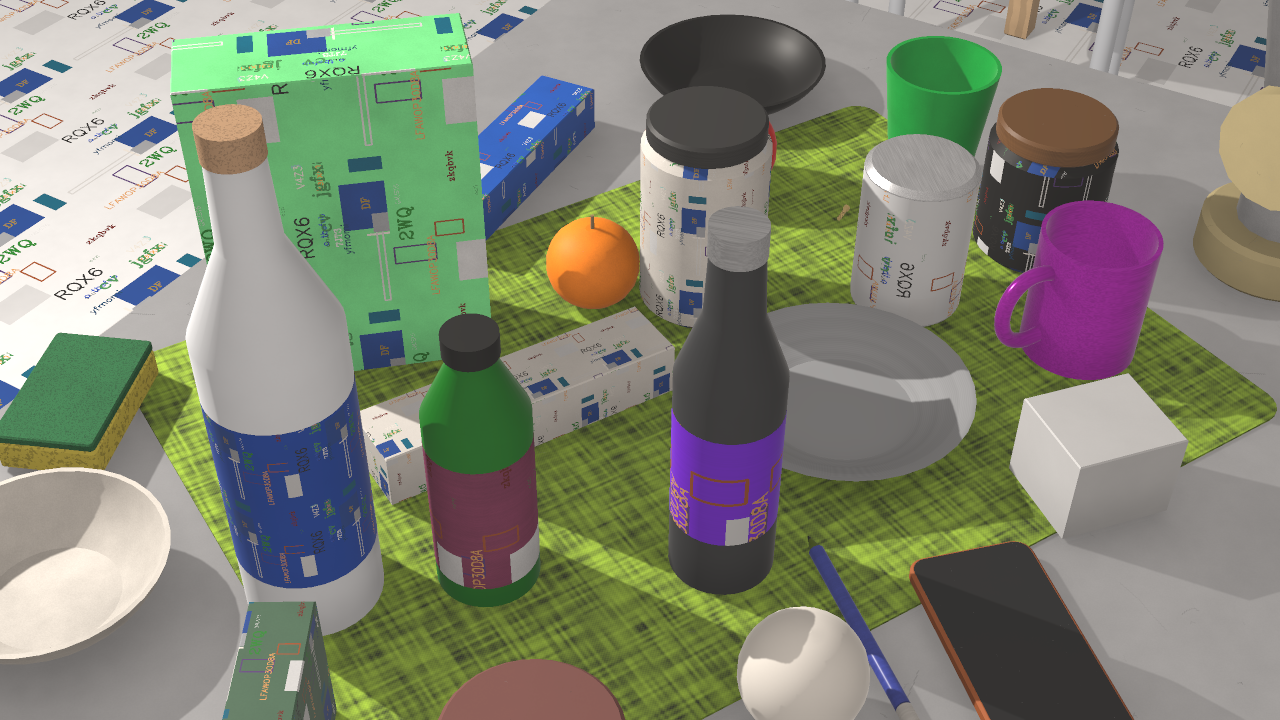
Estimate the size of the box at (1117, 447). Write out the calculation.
Actual size ≈ 9.7 cm
Edges: (1015, 476), (1179, 431)
Apparent size = √((1179 - 1015)² + (476 - 431)²) = 170 px
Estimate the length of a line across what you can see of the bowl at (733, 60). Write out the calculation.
Actual size ≈ 14.6 cm
Edges: (644, 44), (822, 76)
Apparent size = √((822 - 644)² + (76 - 44)²) = 181 px
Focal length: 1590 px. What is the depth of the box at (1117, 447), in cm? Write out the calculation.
Depth = focal length · actual size / apparent size = 1590 · 9.7 / 170 = 90.7 cm
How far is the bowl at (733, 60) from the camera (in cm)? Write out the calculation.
Depth = focal length · actual size / apparent size = 1590 · 14.6 / 181 = 128.3 cm
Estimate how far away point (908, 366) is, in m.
1.014
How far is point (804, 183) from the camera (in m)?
1.187
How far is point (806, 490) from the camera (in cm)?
94.3
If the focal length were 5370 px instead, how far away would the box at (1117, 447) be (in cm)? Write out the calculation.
Depth = focal length · actual size / apparent size = 5370 · 9.7 / 170 = 306.4 cm
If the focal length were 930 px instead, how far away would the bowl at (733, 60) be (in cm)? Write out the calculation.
Depth = focal length · actual size / apparent size = 930 · 14.6 / 181 = 75.0 cm
